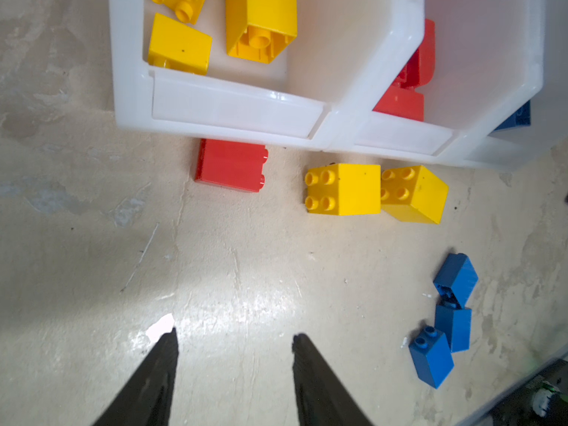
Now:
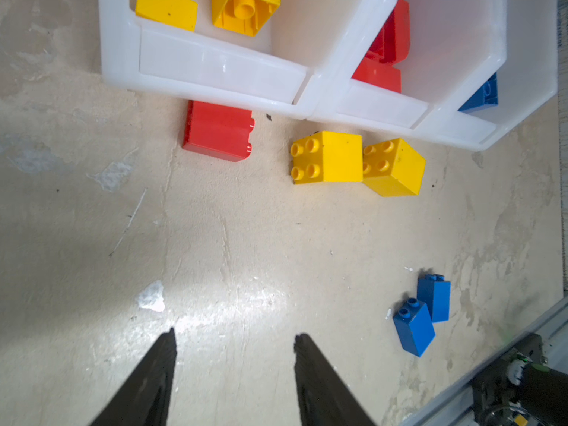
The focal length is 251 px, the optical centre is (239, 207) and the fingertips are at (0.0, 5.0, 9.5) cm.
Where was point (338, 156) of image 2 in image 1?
[355, 188]
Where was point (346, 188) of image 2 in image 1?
[363, 216]
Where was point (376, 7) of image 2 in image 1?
[400, 45]
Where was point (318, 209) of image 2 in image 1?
[332, 237]
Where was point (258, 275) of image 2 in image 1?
[269, 307]
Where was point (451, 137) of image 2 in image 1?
[476, 161]
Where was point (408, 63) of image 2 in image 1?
[433, 87]
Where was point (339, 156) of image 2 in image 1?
[356, 188]
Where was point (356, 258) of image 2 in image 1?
[371, 285]
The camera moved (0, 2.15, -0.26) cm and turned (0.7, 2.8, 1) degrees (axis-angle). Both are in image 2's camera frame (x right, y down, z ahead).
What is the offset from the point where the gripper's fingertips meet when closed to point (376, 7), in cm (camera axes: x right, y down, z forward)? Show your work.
Same point in image 1: (400, 45)
Lens distortion: small
Corrected for the turn = (400, 45) rotated by (-0.7, -2.8, -1) degrees = (379, 51)
Disparity in y = 51 - 7 = 44 px
Pixels from centre = 51 - 207 = -156 px
Depth = (focal length * move down - pixels from centre * move ahead) / disparity = (251 * 2.15 - (-156) * (-0.26)) / 44 = (539.65 - 40.56) / 44 = 499.09 / 44 = 11.3 cm
Right of the camera ≈ 6.2 cm
Down from the camera ≈ -8.5 cm
Offset = (right, down, depth) - fingertips = (6.2, -8.5, 11.3) - (0.0, 5.0, 9.5) = (6.2, -13.5, 1.8) cm
If I closed now, would that point be between the fingertips? no
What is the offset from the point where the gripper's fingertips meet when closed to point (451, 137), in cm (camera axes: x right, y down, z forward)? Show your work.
Same point in image 1: (476, 161)
Lens distortion: small
Corrected for the turn = (476, 161) rotated by (-0.7, -2.8, -1) degrees = (453, 162)
Disparity in y = 162 - 137 = 25 px
Pixels from centre = 162 - 207 = -45 px
Depth = (focal length * move down - pixels from centre * move ahead) / disparity = (251 * 2.15 - (-45) * (-0.26)) / 25 = (539.65 - 11.7) / 25 = 527.95 / 25 = 21.1 cm
Right of the camera ≈ 17.9 cm
Down from the camera ≈ -5.6 cm
Offset = (right, down, depth) - fingertips = (17.9, -5.6, 21.1) - (0.0, 5.0, 9.5) = (17.9, -10.6, 11.6) cm
If I closed now, would that point be between the fingertips? no
